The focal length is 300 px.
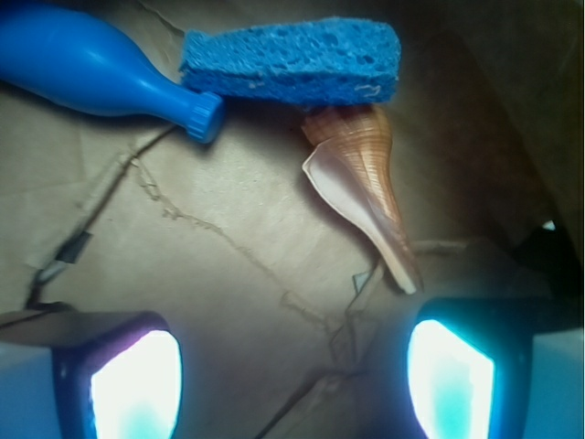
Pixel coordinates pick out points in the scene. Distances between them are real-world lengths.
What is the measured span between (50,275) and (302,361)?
0.339ft

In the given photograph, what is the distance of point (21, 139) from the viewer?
114 millimetres

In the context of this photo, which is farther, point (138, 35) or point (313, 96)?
point (138, 35)

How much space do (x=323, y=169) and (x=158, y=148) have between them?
0.217 feet

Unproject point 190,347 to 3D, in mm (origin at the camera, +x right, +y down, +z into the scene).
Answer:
(-34, 48, 114)

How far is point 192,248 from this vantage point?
119 millimetres

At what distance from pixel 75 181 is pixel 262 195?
74 millimetres

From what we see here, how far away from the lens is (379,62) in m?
0.077

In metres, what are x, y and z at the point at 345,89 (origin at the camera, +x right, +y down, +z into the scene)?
(0.018, -0.037, 0.081)

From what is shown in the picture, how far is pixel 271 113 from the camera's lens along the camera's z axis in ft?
0.412

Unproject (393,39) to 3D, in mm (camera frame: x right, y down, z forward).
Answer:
(31, -50, 79)

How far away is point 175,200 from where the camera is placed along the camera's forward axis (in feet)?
0.392

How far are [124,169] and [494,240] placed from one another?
160 mm

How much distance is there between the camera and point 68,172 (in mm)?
115

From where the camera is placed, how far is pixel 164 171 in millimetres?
120

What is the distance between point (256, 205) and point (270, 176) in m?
0.013

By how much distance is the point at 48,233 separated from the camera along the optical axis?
0.112 m

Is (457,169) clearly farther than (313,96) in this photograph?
Yes

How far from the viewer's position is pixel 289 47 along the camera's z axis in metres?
0.082

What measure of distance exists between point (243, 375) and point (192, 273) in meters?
0.044

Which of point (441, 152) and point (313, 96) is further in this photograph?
point (441, 152)
